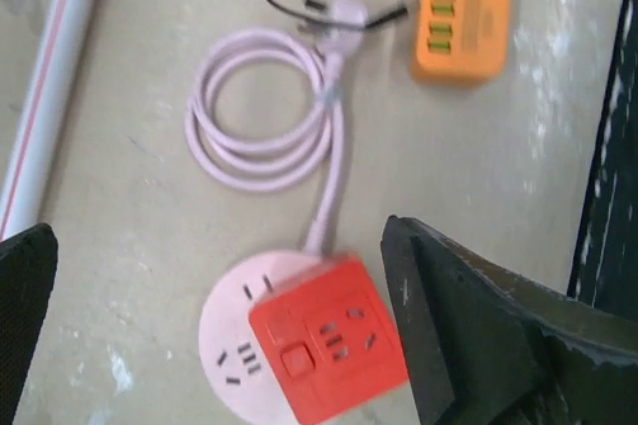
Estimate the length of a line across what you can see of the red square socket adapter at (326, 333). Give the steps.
Physical size ≈ 6.3 cm
Edge pixels: (298, 274), (360, 404)
Size in the image = √((360 − 298)² + (404 − 274)²) = 144 px
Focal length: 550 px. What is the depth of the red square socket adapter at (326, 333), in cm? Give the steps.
Depth = focal length × physical size ÷ size in the image = 550 × 6.3 ÷ 144 = 24.1 cm
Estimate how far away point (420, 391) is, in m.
0.129
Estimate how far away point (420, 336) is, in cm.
13.0
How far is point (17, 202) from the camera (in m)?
0.345
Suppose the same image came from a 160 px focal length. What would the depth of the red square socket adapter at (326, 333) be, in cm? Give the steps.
Depth = focal length × physical size ÷ size in the image = 160 × 6.3 ÷ 144 = 7.0 cm
